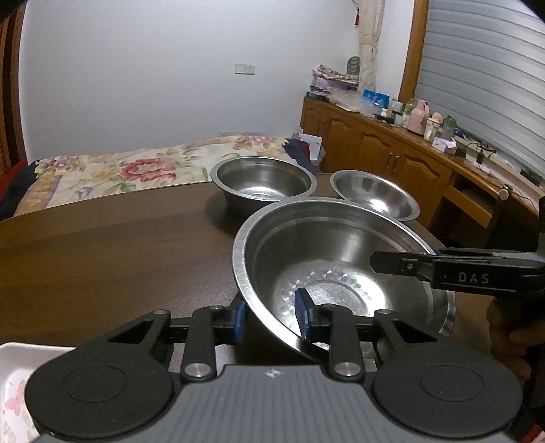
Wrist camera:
### i need the depth for the point at (407, 235)
Use centimetres.
Close to 20.6cm.

### From the camera, how far is the point at (342, 163) (centimetres)?
Depth: 174.6cm.

### What distance separates the point at (90, 173) from the camera (centimetres)?
Somewhere near 88.0cm.

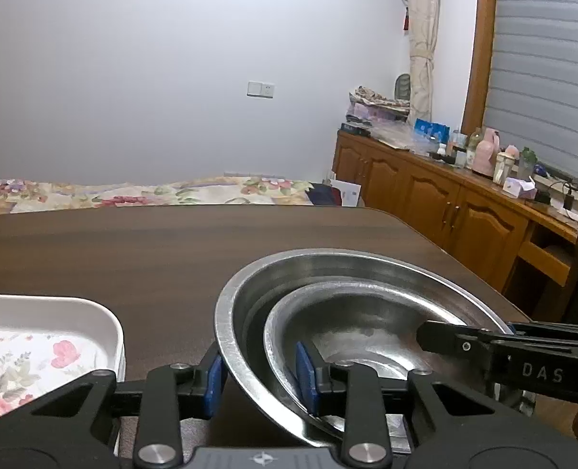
### i need the depth for the point at (448, 424)
Use centimetres.
Close to 6.2cm.

### From the camera, how far is the point at (68, 151) (centimetres)?
Depth: 178.5cm.

### What distance separates the point at (303, 215) from the camera (centimetres)?
Somewhere near 46.7cm.

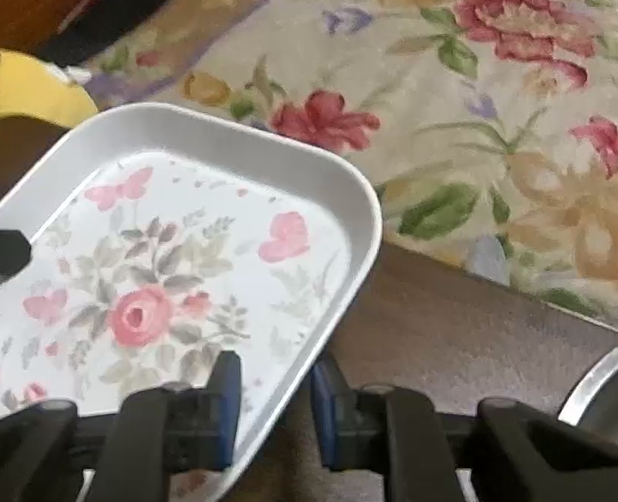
### i need the depth for the point at (224, 44)
Use centimetres.
Close to 80.3cm.

### From the camera, how far is the point at (558, 374) (centimetres)?
Depth: 19.8cm.

### What distance separates the point at (59, 31) from the camera (centimetres)?
Somewhere near 85.1cm.

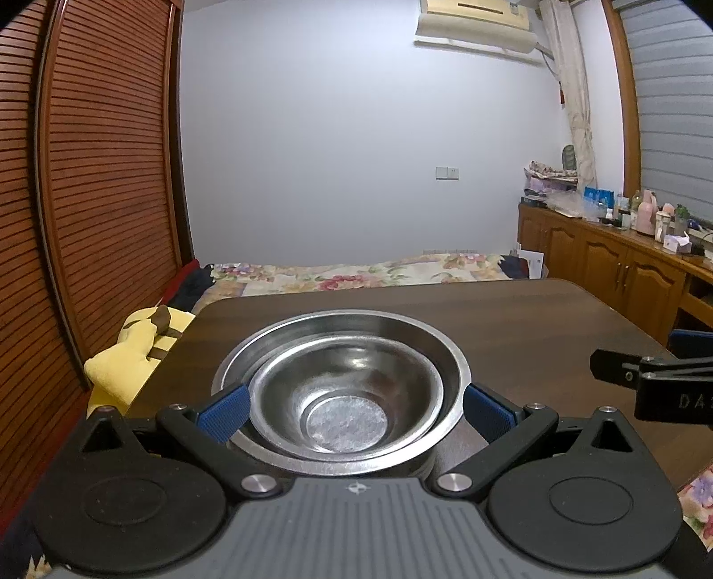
### i need the depth for the point at (103, 284)
Use centimetres.
Close to 73.1cm.

### From the camera, how far is the point at (457, 478) (centimetres)?
Depth: 6.3cm.

### What distance separates the point at (424, 151) from the camera (centimetres)?
Somewhere near 203.8cm.

